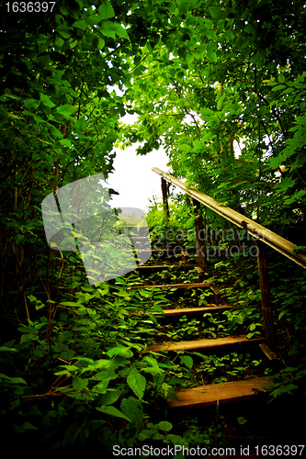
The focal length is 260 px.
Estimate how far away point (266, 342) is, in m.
1.835
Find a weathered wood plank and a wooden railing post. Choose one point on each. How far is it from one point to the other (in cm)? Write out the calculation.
Weathered wood plank: at (201, 343), depth ≈ 186.3 cm
Wooden railing post: at (266, 296), depth ≈ 188.7 cm
Difference across the image ≈ 58.4 cm
Depth difference = 188.7 − 186.3 = 2.4 cm
Distance = √(difference across the image² + depth difference²) = √(58.4² + 2.4²) = 58.4 cm
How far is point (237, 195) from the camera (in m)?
2.422
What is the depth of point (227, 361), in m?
1.831
